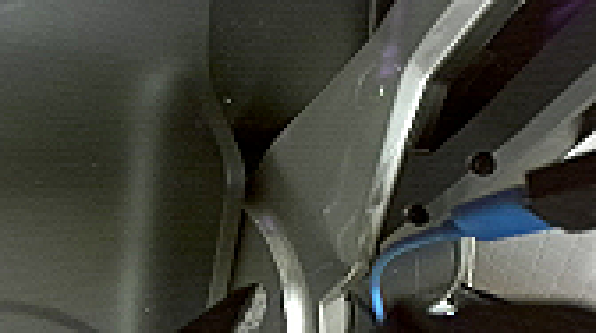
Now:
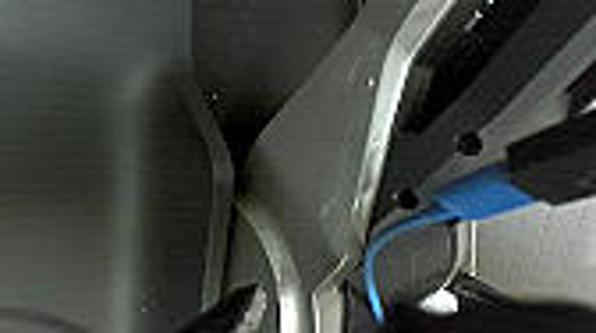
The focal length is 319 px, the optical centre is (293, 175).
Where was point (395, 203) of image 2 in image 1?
[405, 218]
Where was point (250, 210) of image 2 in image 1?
[258, 215]
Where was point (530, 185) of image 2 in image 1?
[547, 213]
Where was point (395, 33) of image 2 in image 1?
[413, 51]
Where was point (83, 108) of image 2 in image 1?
[100, 107]
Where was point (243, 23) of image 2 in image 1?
[258, 27]
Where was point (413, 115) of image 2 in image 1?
[427, 130]
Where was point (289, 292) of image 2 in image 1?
[295, 296]
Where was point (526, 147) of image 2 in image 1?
[544, 175]
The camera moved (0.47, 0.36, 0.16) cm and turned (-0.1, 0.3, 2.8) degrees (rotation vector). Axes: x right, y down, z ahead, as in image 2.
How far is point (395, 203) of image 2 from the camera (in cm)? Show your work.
Same point in image 1: (405, 218)
Lens distortion: small
Corrected for the turn = (405, 218) rotated by (0.1, -0.3, -2.8) degrees = (405, 212)
Parallax in x = 405 - 395 = 10 px
Pixels from centre = 405 - 293 = 112 px
Depth = (focal length * move right - pixels from centre * move ahead) / parallax = (319 * 0.47 - 112 * 0.16) / 10 = (149.93 - 17.92) / 10 = 132.01 / 10 = 13.2 cm
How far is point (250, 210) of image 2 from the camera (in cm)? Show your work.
Same point in image 1: (258, 215)
Lens distortion: small
Corrected for the turn = (258, 215) rotated by (0.1, -0.3, -2.8) degrees = (258, 216)
Parallax in x = 258 - 250 = 8 px, too small to triangulate
Estimated depth ≈ 15.5 cm
